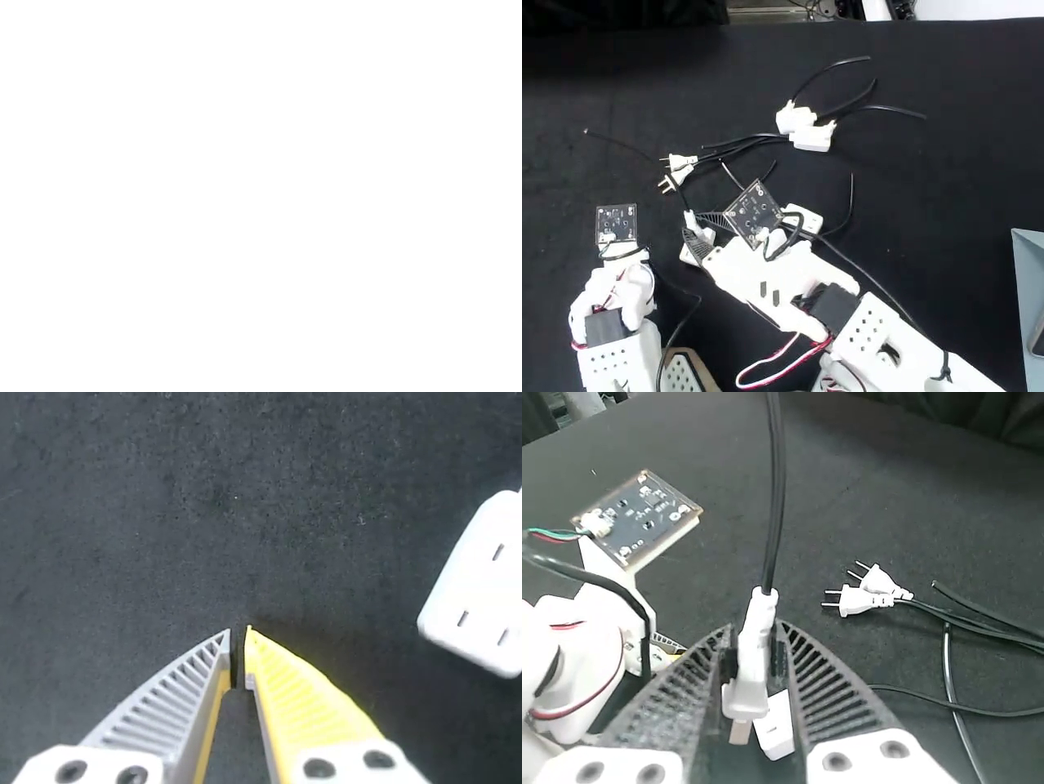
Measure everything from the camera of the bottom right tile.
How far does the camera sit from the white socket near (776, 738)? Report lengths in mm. It's roughly 212 millimetres from the lens.
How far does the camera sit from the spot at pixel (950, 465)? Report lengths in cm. It's roughly 38.8 centimetres from the lens.
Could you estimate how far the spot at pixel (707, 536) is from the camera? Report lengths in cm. Looks like 35.6 centimetres.
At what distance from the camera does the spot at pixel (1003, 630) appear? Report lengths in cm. 26.0 centimetres from the camera.
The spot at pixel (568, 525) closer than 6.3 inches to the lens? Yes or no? No.
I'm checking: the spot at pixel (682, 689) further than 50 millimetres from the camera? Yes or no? Yes.
